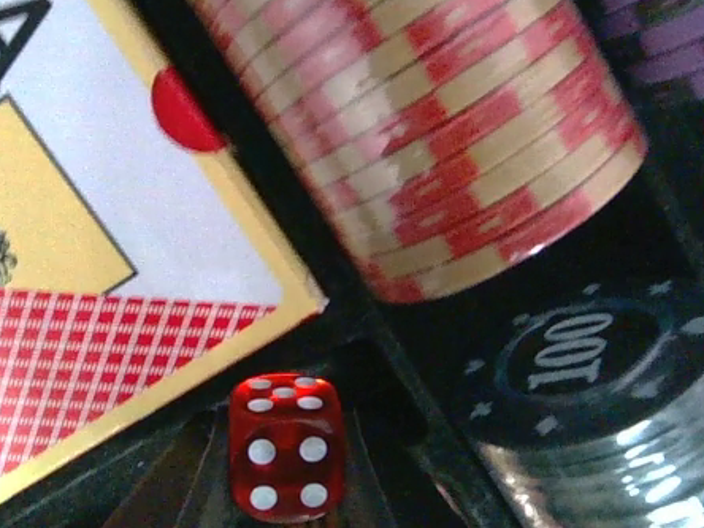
The span of the red die from edge to edge is 1.5 cm.
The red die appears at a camera distance of 8.4 cm.
